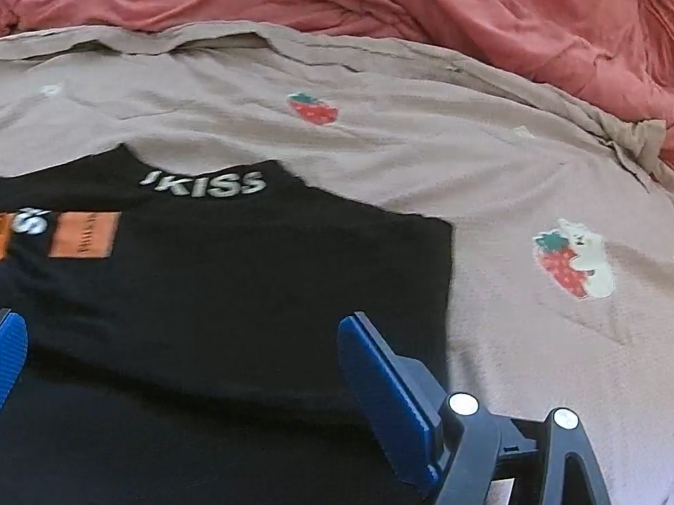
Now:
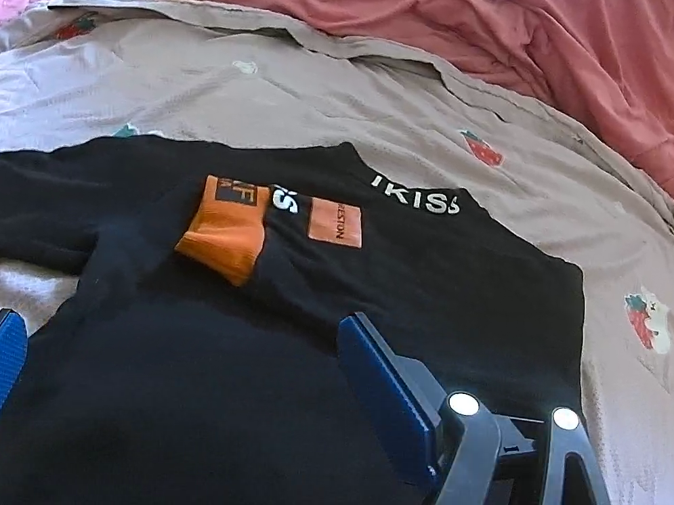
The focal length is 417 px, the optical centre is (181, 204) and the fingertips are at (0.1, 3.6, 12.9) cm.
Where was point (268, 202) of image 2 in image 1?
[9, 228]
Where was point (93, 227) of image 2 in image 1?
out of view
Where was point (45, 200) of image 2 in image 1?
out of view
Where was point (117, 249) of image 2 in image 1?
out of view
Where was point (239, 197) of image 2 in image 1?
out of view
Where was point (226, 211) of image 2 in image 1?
out of view
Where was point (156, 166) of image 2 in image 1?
out of view
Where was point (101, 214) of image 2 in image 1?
out of view
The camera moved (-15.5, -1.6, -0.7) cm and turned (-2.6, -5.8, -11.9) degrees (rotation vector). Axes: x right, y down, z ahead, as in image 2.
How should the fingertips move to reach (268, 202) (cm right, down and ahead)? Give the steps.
Same point in image 1: (9, 228)
Lens distortion: small
With the camera's turn undone = (9, 228) rotated by (2.6, 5.8, 11.9) degrees = (57, 178)
Disparity in x = 57 − 268 = -211 px
Pixels from centre = 57 − 181 = -124 px
Depth = (focal length × move right − pixels from centre × move ahead) / disparity = (417 × (-15.5) − (-124) × (-0.7)) / (-211) = (-6463.5 − 86.8) / (-211) = -6550.3 / (-211) = 31.0 cm
Right of the camera = (x − centre x) × depth / focal length = (268 − 181) × 31.0 / 417 = 6.5 cm
Down from the camera = (y − centre y) × depth / focal length = (202 − 204) × 31.0 / 417 = -0.1 cm
Offset = (right, down, depth) − fingertips = (6.5, -0.1, 31.0) − (0.1, 3.6, 12.9) = (6.4, -3.7, 18.1) cm
Is that point where the fingertips would close? no
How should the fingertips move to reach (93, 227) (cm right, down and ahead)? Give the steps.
Same point in image 1: out of view, so can't triangulate
Depth ≈ 27.3 cm
Right of the camera = (x − centre x) × depth / focal length = (93 − 181) × 27.3 / 417 = -5.8 cm
Down from the camera = (y − centre y) × depth / focal length = (227 − 204) × 27.3 / 417 = 1.5 cm
Offset = (right, down, depth) − fingertips = (-5.8, 1.5, 27.3) − (0.1, 3.6, 12.9) = (-5.9, -2.1, 14.4) cm
Is that point where the fingertips would close? no
